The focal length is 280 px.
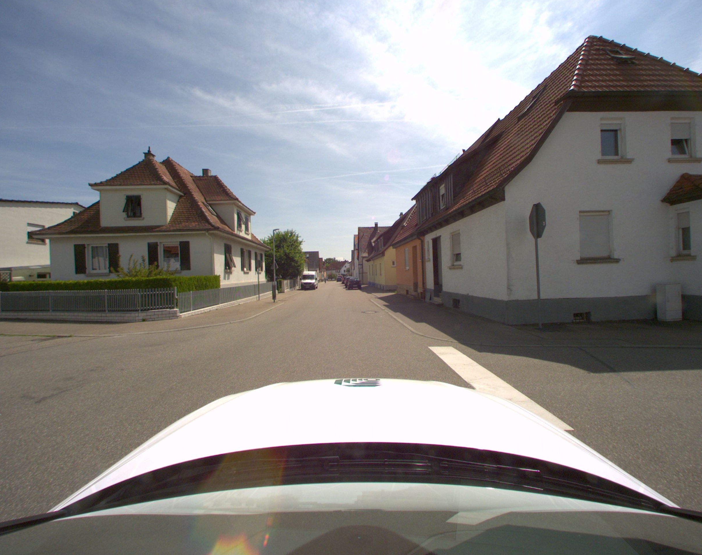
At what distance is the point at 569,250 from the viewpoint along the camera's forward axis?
7.89 meters

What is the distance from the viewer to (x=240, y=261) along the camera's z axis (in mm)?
20885

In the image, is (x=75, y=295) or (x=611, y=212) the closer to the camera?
(x=611, y=212)

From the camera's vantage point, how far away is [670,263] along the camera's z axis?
26.3 feet

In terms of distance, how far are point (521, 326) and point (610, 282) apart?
9.97ft

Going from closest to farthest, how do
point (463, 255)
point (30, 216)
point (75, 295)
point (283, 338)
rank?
point (283, 338) < point (463, 255) < point (75, 295) < point (30, 216)

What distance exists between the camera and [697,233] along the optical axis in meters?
7.40

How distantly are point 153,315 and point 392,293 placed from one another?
1605cm

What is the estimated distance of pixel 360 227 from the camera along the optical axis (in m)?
55.4

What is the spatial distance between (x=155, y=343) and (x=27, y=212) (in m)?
21.6

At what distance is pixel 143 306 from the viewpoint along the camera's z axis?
36.5 feet

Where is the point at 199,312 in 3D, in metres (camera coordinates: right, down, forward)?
(-6.88, 1.56, 12.85)

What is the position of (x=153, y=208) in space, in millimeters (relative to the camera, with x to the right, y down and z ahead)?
(-11521, -3979, 16355)

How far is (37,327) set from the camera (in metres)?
10.3

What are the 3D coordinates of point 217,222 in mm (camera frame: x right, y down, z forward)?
(-8744, -3580, 18324)

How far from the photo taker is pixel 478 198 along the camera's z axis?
328 inches

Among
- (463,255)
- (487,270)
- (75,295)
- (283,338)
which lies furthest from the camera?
(75,295)

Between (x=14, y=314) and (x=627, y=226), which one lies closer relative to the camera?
(x=627, y=226)

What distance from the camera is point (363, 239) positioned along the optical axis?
5361 cm

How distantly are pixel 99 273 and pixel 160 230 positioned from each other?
4.46 metres

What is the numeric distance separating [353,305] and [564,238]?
32.3 ft

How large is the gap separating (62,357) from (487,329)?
9.68 metres

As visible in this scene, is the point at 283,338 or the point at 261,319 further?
the point at 261,319
